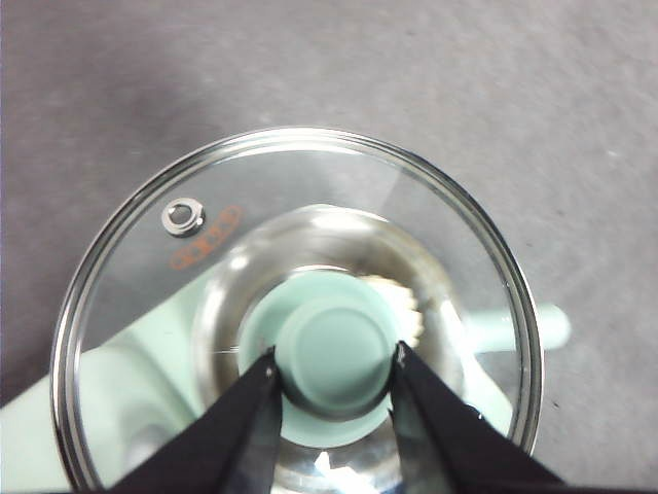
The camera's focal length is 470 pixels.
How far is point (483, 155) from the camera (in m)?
0.474
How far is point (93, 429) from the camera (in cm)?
26.6
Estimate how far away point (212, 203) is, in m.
0.160
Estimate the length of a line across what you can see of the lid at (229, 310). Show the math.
True size ~ 15.1 cm
Edges: (62, 310), (533, 310)
Size in the image = 533 - 62 = 471 px
